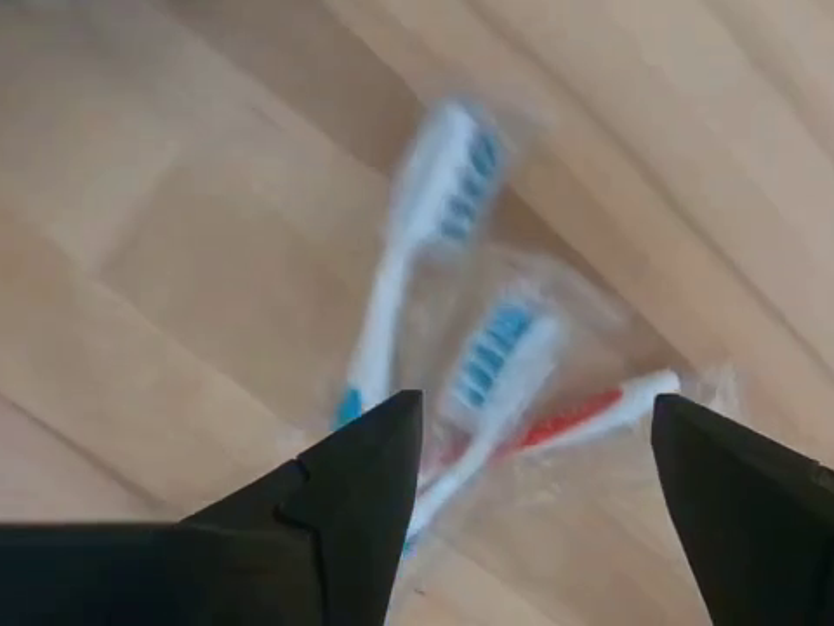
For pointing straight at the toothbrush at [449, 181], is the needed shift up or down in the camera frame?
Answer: up
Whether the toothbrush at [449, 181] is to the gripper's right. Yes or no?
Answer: no
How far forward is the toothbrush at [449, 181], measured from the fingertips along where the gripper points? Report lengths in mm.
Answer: 46mm
